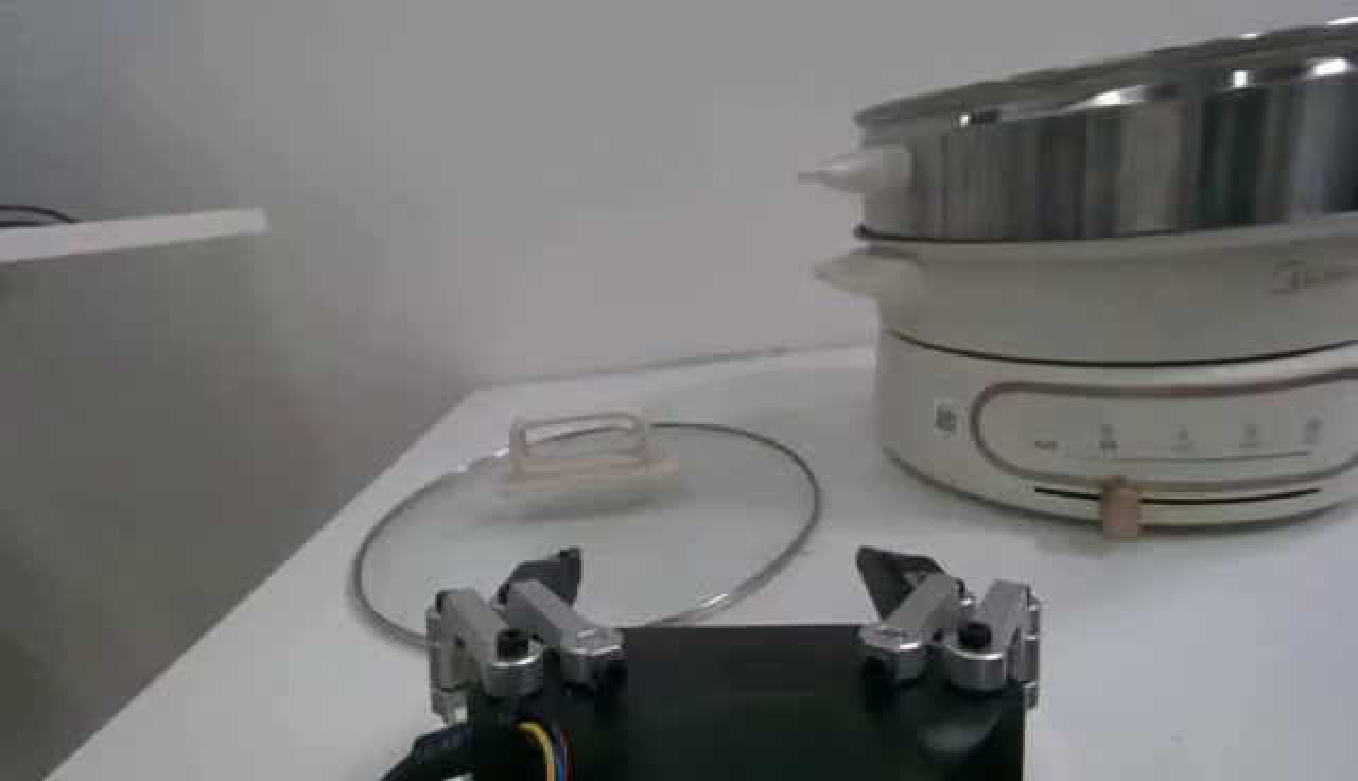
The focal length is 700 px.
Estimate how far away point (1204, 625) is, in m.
0.28
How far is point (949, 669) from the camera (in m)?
0.15
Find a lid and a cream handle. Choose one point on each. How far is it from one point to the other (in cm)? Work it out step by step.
Lid: at (686, 521), depth ≈ 42.6 cm
Cream handle: at (883, 276), depth ≈ 38.9 cm
Difference across the image ≈ 18.0 cm
Depth difference = 42.6 − 38.9 = 3.7 cm
Straight-line distance = √(difference across the image² + depth difference²) = √(18.0² + 3.7²) = 18.4 cm
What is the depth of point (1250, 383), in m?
0.30
